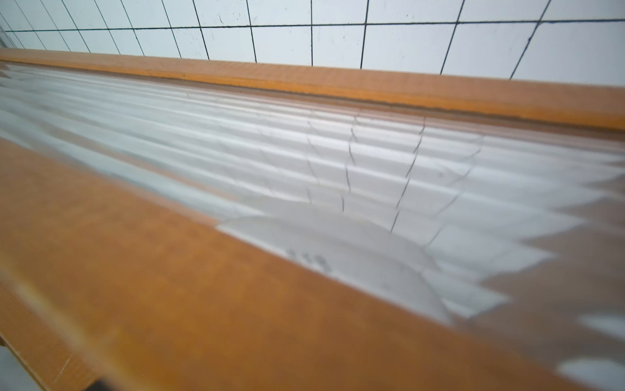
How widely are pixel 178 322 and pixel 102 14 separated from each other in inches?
18.40

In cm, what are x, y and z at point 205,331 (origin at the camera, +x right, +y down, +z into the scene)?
(-2.9, 3.7, 6.3)

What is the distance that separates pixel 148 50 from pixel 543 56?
47.4 cm

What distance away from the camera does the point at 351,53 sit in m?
0.24

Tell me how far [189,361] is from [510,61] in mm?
304

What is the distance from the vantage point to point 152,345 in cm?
6.6

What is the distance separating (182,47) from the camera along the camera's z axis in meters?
0.31

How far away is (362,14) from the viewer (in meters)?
0.21

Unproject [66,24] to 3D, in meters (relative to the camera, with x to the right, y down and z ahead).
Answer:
(-0.398, -0.267, 0.364)

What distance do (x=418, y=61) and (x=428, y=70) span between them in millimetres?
13

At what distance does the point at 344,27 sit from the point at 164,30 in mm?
255

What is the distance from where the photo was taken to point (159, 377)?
71 mm

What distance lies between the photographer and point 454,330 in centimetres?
6.0

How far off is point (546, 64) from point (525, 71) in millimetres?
13

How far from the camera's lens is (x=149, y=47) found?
32.7 cm

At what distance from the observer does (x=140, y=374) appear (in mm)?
63

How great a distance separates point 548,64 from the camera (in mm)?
187

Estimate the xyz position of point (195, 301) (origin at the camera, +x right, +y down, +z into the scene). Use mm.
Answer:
(-35, 32, 71)
